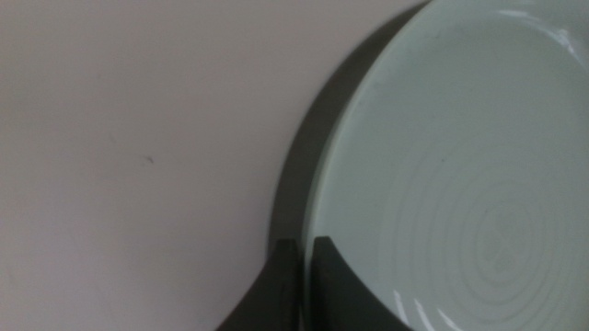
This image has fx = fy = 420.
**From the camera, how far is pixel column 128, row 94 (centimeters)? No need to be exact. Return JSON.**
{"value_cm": 14}

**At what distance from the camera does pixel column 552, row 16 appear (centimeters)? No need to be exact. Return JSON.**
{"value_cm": 17}

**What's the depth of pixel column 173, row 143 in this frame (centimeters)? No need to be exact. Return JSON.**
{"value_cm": 14}

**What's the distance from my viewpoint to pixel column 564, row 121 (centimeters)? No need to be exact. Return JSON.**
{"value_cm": 18}

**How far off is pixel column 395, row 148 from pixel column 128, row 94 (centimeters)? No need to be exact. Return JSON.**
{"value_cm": 9}

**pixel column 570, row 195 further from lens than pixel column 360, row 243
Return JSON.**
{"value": true}

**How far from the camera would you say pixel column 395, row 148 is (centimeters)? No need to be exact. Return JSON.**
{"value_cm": 15}

